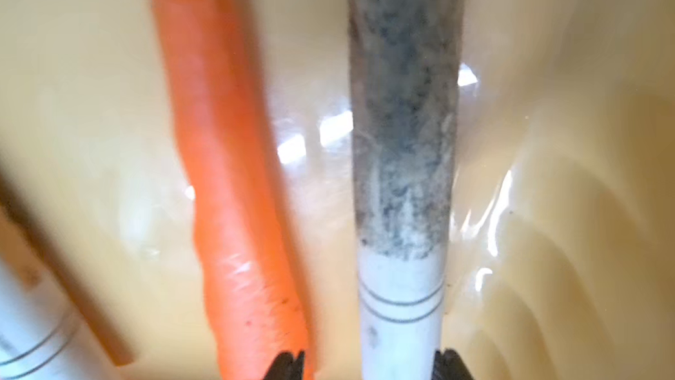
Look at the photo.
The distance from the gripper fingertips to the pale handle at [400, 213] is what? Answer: Distance is 3.4 cm.
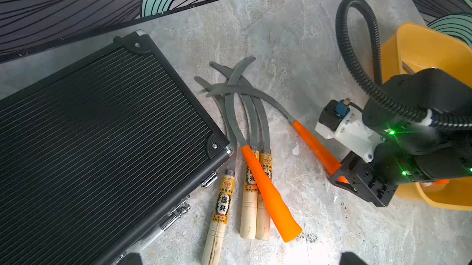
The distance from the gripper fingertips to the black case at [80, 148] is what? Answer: Distance is 22.9 cm.
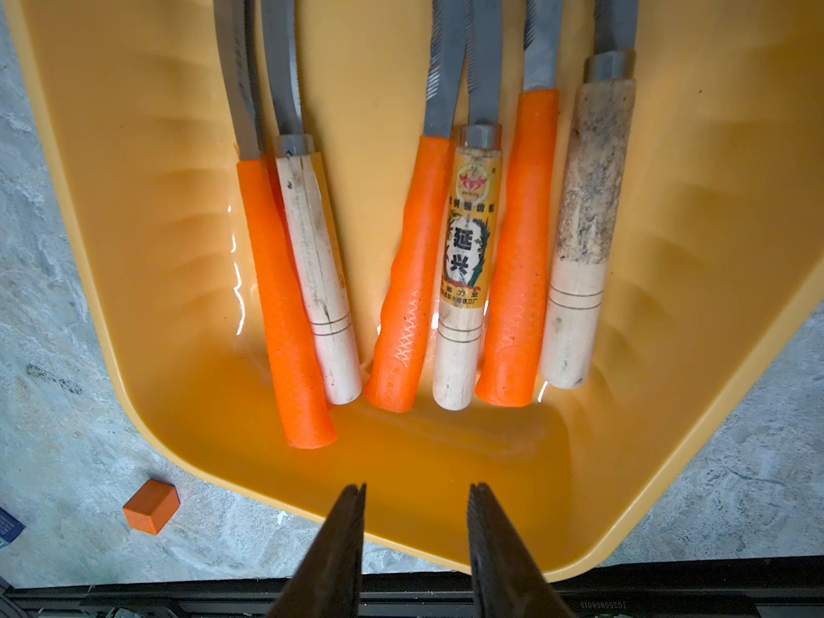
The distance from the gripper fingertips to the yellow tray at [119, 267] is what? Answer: Distance is 15.6 cm.
